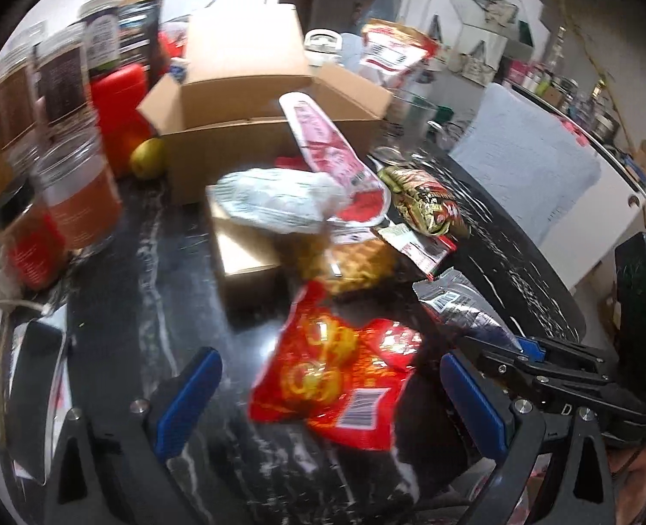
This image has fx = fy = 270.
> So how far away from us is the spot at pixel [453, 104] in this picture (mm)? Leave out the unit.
1868
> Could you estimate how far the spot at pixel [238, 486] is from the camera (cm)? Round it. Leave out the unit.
11
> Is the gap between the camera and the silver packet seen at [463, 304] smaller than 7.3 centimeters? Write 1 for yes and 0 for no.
0
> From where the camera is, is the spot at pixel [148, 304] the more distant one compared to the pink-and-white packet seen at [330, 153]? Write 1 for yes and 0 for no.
0
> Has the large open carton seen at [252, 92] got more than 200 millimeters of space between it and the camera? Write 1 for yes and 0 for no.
1
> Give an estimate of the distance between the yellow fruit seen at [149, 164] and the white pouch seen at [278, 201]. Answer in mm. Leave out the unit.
223
